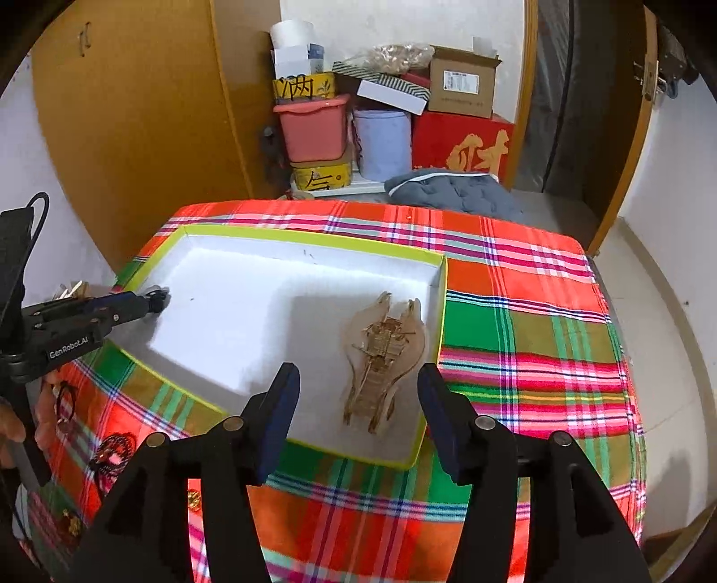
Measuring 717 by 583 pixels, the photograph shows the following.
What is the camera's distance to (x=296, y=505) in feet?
0.41

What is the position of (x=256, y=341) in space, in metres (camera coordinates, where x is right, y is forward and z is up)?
(-0.075, 0.196, -0.030)

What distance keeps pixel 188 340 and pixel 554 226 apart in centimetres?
156.9

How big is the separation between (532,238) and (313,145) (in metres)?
0.73

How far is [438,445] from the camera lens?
81 mm

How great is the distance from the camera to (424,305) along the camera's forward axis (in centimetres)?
20.9

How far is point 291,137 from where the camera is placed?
0.73 meters

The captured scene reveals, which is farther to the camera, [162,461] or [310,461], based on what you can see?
[310,461]

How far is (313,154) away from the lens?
0.79 m

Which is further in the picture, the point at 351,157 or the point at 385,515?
the point at 351,157

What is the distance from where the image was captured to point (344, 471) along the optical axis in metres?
0.14

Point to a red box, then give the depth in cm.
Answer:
(466, 144), 83.7 cm

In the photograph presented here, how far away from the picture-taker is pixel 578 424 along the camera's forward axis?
134 mm

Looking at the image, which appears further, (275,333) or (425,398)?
(275,333)

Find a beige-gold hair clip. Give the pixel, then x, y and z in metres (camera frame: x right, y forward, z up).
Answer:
[386,354], at (0.015, 0.140, -0.028)

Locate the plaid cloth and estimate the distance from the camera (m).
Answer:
(529, 359), 0.174 m

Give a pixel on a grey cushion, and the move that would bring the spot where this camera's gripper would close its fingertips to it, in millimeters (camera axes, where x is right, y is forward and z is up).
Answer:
(453, 193), offset (272, 572, 339)

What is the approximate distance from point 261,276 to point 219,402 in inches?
4.67

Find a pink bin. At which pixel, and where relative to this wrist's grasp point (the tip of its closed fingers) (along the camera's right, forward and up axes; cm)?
(314,130), offset (-12.7, 58.8, 55.3)

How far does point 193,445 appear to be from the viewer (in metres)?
0.07

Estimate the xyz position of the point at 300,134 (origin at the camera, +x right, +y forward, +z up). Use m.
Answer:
(-0.170, 0.724, 0.509)

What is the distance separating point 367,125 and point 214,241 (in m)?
0.71
